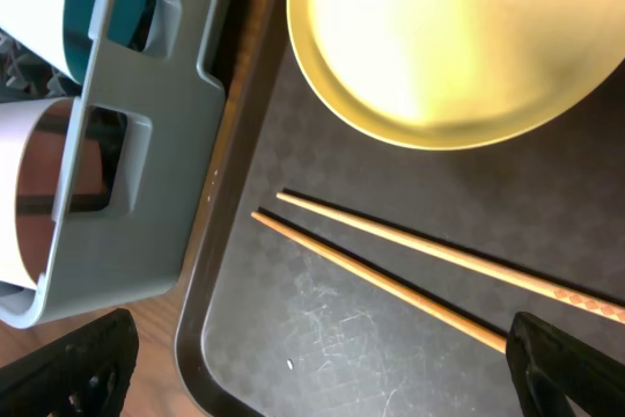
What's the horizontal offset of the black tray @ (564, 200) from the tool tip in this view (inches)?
Estimate: 5.1 inches right.
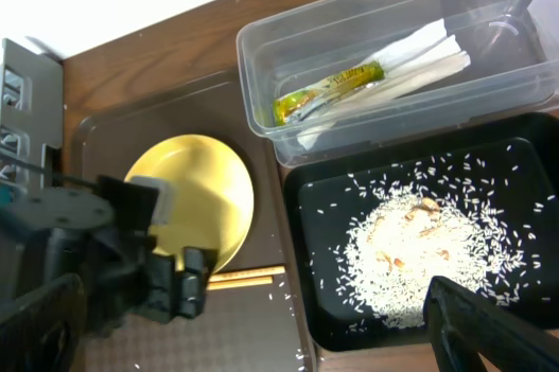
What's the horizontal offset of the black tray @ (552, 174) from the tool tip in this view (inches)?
Estimate: 11.6 inches right.
